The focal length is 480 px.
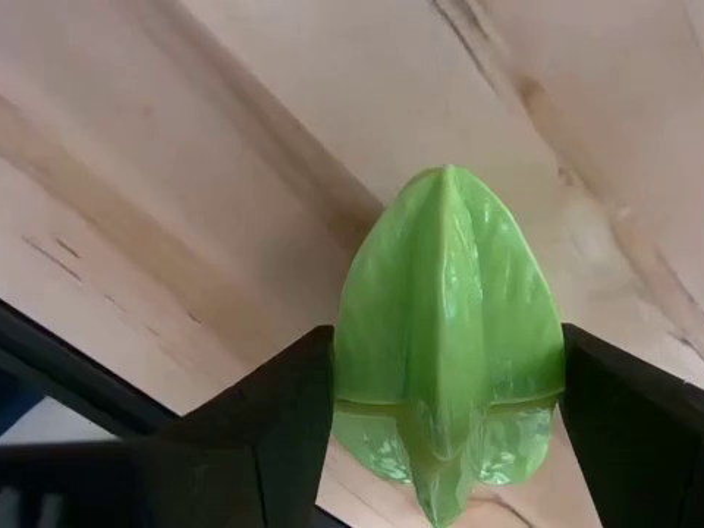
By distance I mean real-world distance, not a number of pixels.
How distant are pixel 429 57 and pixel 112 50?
0.068 metres

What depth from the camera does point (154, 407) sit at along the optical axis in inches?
5.96

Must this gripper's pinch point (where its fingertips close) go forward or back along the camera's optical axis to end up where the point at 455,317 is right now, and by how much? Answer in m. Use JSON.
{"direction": "back", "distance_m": 0.023}

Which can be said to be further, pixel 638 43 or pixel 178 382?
pixel 178 382

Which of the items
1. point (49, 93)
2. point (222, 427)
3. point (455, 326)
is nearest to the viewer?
point (222, 427)

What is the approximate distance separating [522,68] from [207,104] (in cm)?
7.0

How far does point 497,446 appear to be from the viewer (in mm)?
95

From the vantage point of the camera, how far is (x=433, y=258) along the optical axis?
3.37 inches

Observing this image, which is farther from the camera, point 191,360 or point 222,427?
point 191,360

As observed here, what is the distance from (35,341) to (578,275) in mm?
150

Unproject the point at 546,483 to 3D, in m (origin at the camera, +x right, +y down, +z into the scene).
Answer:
(0.067, 0.075, 0.155)

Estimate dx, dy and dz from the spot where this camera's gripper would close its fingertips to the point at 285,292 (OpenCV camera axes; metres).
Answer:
(-0.040, -0.011, 0.022)

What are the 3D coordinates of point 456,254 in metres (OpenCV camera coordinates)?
(0.019, -0.002, 0.086)

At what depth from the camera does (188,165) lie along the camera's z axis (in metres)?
0.117

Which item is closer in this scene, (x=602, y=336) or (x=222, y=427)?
(x=222, y=427)

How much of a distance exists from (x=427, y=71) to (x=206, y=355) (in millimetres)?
98

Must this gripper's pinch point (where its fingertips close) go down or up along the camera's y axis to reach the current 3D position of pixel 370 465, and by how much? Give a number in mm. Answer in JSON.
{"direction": "down", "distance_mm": 25}

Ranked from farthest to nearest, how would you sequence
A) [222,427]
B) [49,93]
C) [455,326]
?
[49,93] → [455,326] → [222,427]

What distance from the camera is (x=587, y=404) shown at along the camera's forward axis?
0.083 m

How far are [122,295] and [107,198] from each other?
0.027m

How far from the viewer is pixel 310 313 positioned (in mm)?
132

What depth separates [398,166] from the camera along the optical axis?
0.368 ft

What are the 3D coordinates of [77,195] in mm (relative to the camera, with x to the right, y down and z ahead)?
(-66, -16, 122)

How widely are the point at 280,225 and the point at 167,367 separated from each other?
58 mm

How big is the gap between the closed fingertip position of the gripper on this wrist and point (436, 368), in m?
0.024

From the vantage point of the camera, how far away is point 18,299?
137mm

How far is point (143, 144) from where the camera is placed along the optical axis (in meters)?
0.116
